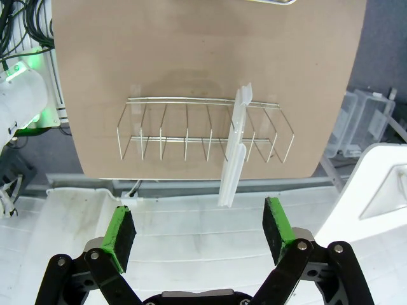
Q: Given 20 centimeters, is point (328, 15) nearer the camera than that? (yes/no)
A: no
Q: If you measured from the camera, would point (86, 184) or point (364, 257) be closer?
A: point (364, 257)
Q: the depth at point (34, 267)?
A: 114 centimeters
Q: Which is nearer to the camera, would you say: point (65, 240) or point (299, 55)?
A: point (299, 55)
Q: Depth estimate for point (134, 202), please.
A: 173 centimeters
